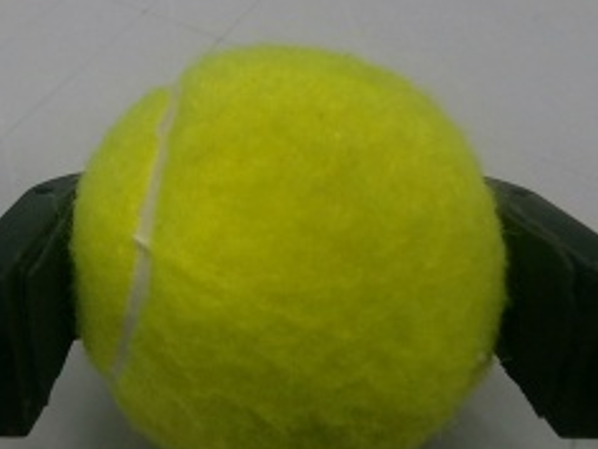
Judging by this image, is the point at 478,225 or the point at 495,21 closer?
the point at 478,225

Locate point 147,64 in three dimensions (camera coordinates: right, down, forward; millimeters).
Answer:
(-46, -49, 161)

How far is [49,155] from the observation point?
0.140 metres

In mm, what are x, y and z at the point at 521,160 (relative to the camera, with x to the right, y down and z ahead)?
(57, -17, 149)

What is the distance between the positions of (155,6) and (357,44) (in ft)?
0.225

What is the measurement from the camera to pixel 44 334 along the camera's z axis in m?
0.068

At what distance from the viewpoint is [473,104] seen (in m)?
0.159

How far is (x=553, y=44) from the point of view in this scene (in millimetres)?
175

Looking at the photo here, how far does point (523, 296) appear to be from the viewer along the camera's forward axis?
0.266ft

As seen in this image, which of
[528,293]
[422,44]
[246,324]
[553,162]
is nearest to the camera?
[246,324]

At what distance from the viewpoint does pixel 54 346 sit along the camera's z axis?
7.1 cm

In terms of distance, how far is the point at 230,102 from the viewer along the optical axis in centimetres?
5.6

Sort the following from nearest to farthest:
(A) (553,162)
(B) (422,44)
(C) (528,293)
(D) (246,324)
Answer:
(D) (246,324)
(C) (528,293)
(A) (553,162)
(B) (422,44)

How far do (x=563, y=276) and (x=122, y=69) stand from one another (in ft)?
0.436

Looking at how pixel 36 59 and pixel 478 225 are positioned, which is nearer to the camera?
pixel 478 225

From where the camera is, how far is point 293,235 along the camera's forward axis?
0.167ft

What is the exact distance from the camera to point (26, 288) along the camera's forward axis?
6.3 centimetres

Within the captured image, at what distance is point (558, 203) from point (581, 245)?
0.238 feet

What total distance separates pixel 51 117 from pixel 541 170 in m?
0.132

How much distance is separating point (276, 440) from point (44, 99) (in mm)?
132

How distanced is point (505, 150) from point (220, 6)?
10.0 centimetres

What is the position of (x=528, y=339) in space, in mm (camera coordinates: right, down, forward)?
(31, 16, 81)

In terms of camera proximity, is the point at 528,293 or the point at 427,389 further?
the point at 528,293
